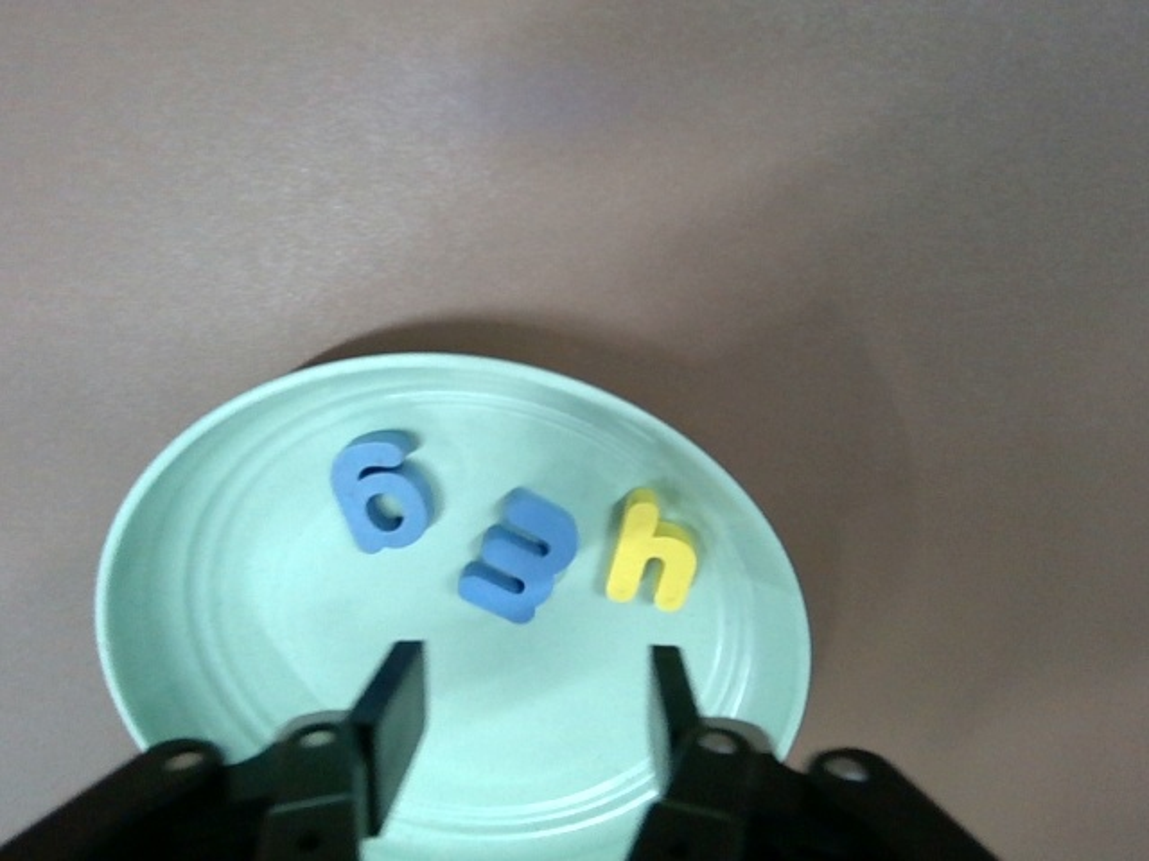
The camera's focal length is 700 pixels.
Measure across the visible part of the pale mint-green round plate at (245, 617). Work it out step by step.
Actual size ≈ 19.0 cm
Edge pixels: (97, 607), (803, 607)
Size in pixels = 803 - 97 = 706 px
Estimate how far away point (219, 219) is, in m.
0.173
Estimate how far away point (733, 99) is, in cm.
16.1
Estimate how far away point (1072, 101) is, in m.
0.160
